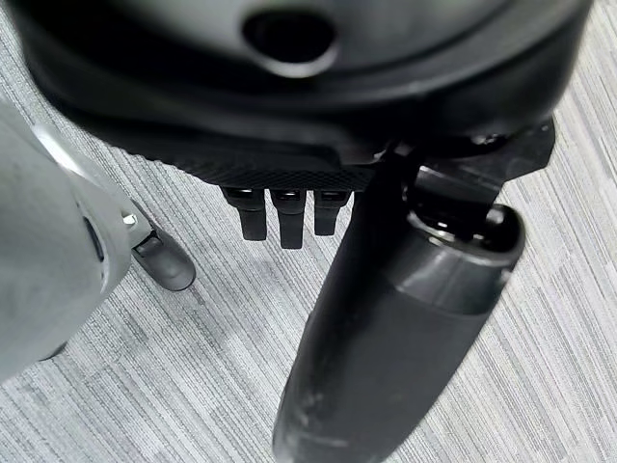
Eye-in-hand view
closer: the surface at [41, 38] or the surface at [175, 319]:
the surface at [41, 38]
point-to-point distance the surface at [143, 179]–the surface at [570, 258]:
968 mm
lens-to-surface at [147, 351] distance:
528 mm
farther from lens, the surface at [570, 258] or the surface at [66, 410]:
the surface at [570, 258]
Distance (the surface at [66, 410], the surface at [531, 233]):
1004 mm
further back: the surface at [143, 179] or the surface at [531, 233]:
the surface at [531, 233]
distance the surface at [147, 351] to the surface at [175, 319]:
73 mm
